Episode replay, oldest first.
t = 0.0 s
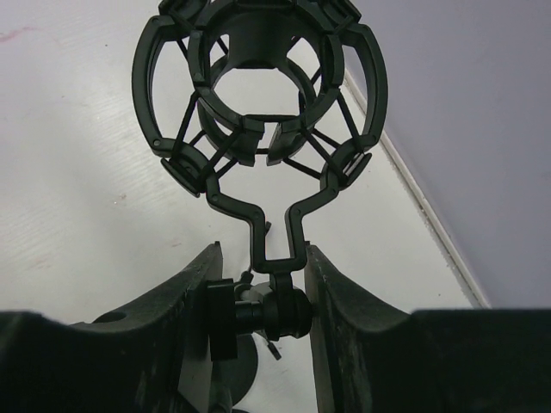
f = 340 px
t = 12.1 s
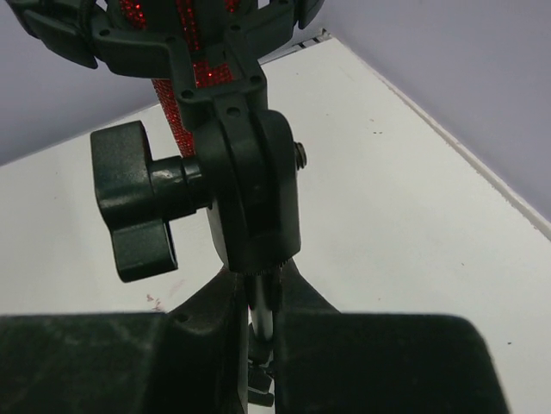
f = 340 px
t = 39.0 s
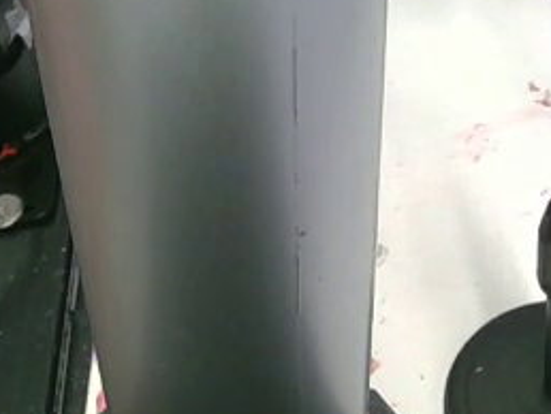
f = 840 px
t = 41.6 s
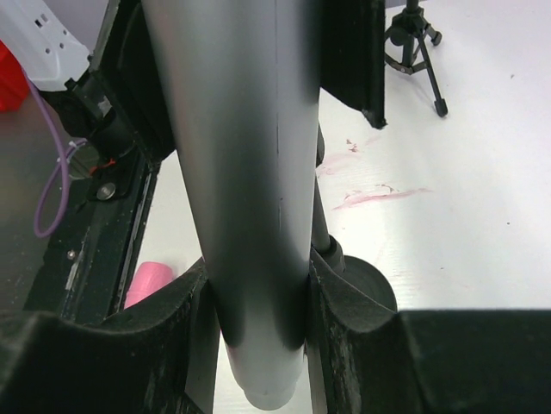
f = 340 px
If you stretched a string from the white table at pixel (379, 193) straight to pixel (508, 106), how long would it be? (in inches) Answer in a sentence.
Pixel (508, 106) lies at a distance from the white table at pixel (379, 193) of about 8.1 inches.
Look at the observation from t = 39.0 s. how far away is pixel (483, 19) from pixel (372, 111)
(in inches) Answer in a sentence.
From pixel (372, 111) to pixel (483, 19) it is 20.9 inches.
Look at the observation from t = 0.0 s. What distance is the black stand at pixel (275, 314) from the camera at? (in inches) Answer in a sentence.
The black stand at pixel (275, 314) has a depth from the camera of 4.4 inches.
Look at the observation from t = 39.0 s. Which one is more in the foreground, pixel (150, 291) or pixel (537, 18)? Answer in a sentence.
In the comparison between pixel (150, 291) and pixel (537, 18), the closer to the camera is pixel (150, 291).
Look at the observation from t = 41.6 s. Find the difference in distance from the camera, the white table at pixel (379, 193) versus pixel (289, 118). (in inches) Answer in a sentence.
The depth of the white table at pixel (379, 193) exceeds that of pixel (289, 118) by 12.8 inches.
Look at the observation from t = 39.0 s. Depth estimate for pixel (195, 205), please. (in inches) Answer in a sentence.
Looking through the camera, pixel (195, 205) is about 3.2 inches away.
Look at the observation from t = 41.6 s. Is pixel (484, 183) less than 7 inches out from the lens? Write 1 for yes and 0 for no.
0
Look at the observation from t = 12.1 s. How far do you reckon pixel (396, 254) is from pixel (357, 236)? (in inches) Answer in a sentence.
A string stretched from pixel (396, 254) to pixel (357, 236) would measure 1.9 inches.
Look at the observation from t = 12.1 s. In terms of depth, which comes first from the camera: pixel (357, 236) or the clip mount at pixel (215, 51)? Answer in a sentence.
Of the clip mount at pixel (215, 51) and pixel (357, 236), the one nearer the lens is the clip mount at pixel (215, 51).
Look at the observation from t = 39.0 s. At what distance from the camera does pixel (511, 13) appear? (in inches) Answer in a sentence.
Pixel (511, 13) sits 23.1 inches from the camera.
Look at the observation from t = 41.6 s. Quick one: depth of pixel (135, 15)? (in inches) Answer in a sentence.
From where the picture was taken, pixel (135, 15) is about 2.8 inches away.
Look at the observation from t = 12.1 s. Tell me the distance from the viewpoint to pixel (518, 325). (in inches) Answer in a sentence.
The z-distance from the camera to pixel (518, 325) is 13.0 inches.
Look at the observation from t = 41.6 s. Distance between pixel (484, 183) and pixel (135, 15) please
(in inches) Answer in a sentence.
A straight line from pixel (484, 183) to pixel (135, 15) would be 15.8 inches long.
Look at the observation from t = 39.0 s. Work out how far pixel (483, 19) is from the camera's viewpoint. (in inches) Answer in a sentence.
Pixel (483, 19) sits 23.1 inches from the camera.
